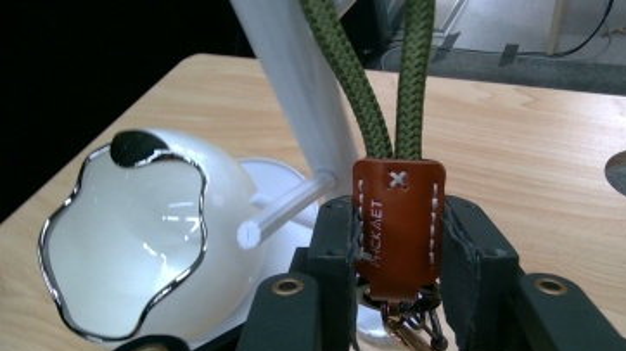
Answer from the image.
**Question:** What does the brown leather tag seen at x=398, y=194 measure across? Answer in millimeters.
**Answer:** That'd be about 19mm.

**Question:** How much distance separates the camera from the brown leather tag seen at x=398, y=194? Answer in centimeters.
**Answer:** I'd say 8.3cm.

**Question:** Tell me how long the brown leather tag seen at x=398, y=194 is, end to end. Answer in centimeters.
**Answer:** 3.2cm.

